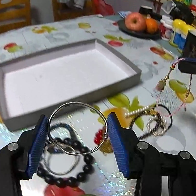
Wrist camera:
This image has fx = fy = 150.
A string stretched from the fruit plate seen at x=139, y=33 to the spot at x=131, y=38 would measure 36 mm.
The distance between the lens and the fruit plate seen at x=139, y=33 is 537 mm.
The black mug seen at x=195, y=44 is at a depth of 359 mm.
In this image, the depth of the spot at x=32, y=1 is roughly 1052 mm.
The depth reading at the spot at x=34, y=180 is 176 mm.
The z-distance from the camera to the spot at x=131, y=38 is 550 mm.
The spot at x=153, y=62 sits 426 mm from the camera.
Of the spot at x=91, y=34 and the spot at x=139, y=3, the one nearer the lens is the spot at x=91, y=34.
